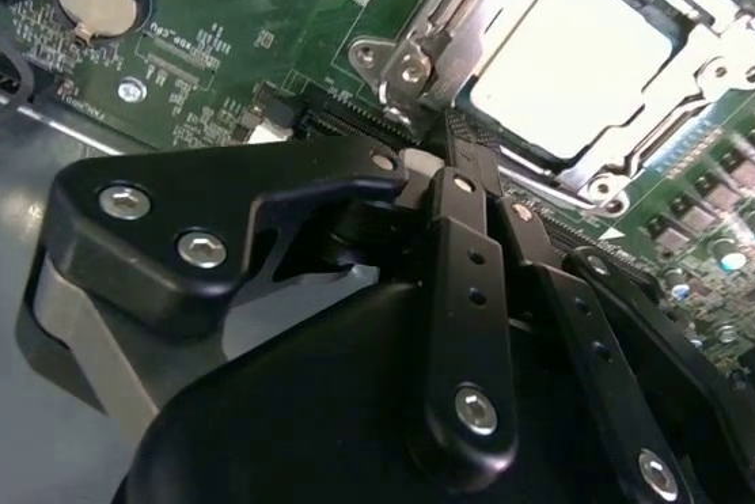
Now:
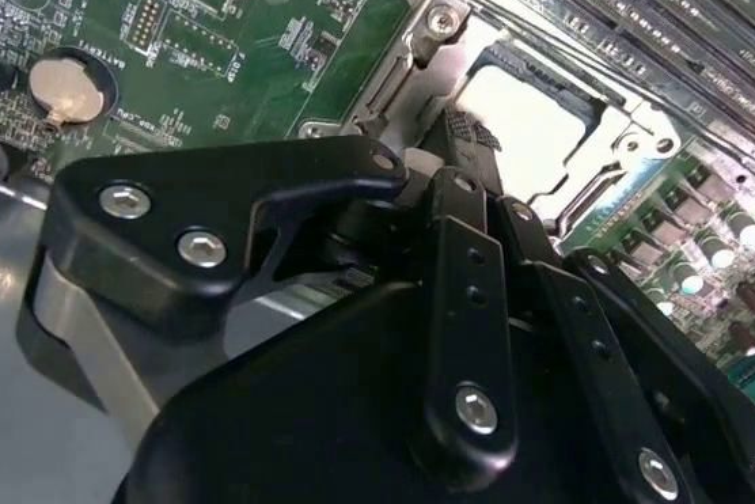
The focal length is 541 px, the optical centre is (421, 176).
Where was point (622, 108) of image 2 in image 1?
[711, 28]
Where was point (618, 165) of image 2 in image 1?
[701, 95]
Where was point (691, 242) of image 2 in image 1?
out of view
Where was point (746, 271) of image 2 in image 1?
out of view
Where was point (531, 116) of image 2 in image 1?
[611, 33]
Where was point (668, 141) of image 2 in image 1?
out of view
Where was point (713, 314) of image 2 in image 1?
out of view
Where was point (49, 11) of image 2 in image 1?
out of view
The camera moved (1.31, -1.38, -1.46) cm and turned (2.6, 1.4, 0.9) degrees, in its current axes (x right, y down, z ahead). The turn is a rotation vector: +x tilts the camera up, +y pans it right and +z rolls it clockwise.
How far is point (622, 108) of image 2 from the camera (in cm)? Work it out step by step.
In image 1: (711, 28)
Lens distortion: small
With the camera's turn undone = (711, 28) rotated by (-2.6, -1.4, -0.9) degrees = (689, 51)
Parallax in x = 689 − 622 = 67 px
Pixels from centre = 689 − 421 = 268 px
Depth = (focal length × move right − pixels from centre × move ahead) / parallax = (541 × 1.31 − 268 × (-1.46)) / 67 = (708.71 − (-391.28)) / 67 = 1099.99 / 67 = 16.4 cm
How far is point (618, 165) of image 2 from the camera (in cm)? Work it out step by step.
In image 1: (701, 95)
Lens distortion: small
With the camera's turn undone = (701, 95) rotated by (-2.6, -1.4, -0.9) degrees = (682, 117)
Parallax in x = 682 − 618 = 64 px
Pixels from centre = 682 − 421 = 261 px
Depth = (focal length × move right − pixels from centre × move ahead) / parallax = (541 × 1.31 − 261 × (-1.46)) / 64 = (708.71 − (-381.06)) / 64 = 1089.77 / 64 = 17.0 cm
